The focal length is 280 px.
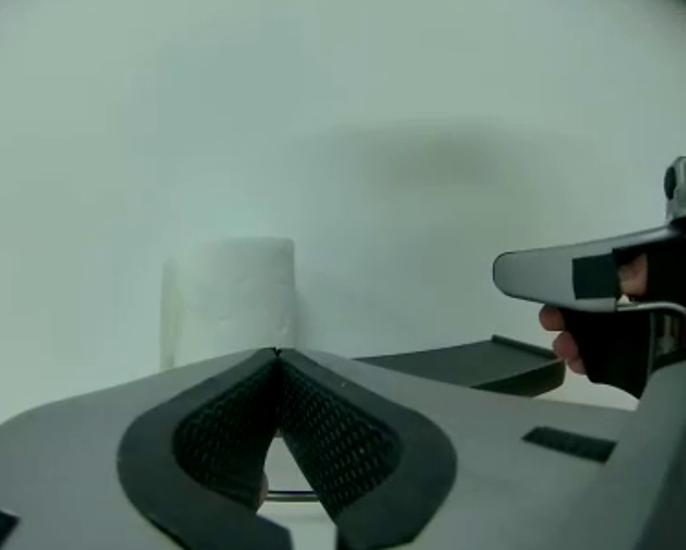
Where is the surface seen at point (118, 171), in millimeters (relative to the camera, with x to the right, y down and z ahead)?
(-271, -118, 250)

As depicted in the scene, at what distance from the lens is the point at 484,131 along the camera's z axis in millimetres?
323

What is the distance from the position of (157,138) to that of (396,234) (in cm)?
30.7

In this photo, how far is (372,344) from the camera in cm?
27.8

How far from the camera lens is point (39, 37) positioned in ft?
0.745

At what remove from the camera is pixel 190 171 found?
0.868ft

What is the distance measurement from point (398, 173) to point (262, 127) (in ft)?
0.543

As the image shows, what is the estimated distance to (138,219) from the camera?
253mm

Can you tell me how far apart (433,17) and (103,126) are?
545 millimetres

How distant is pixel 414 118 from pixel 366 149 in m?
0.080

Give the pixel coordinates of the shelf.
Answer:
(469, 363)

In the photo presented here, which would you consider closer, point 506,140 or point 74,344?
point 74,344

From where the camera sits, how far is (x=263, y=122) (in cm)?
28.1

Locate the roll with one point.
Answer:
[230, 297]

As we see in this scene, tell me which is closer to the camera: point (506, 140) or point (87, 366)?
point (87, 366)

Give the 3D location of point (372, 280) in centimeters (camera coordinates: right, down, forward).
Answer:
(2.9, 0.6, 28.5)

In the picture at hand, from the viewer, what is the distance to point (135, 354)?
24.2 centimetres

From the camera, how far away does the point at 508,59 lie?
35.3cm

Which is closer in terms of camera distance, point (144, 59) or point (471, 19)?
point (144, 59)
